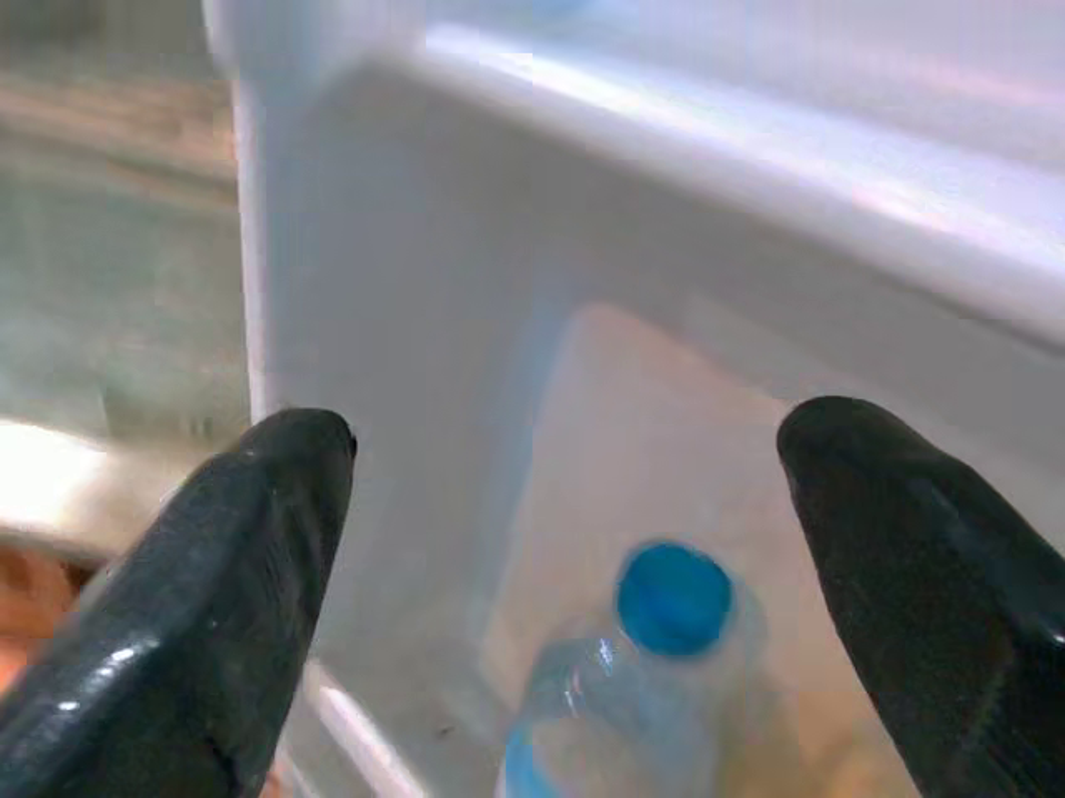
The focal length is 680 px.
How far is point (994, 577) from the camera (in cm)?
6.1
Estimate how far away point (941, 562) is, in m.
0.066
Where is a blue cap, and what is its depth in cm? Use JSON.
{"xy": [674, 594], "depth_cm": 15.9}
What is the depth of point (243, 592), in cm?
6.3
